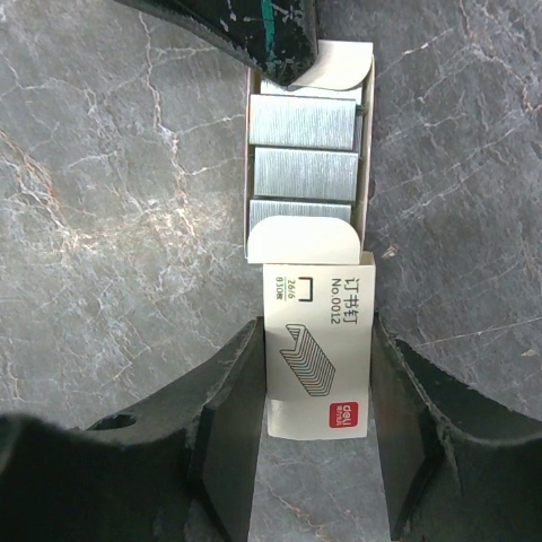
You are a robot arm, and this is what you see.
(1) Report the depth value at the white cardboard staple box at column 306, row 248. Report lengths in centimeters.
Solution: Around 12.7 cm.
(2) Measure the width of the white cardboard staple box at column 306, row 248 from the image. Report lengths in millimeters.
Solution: 29 mm, roughly.
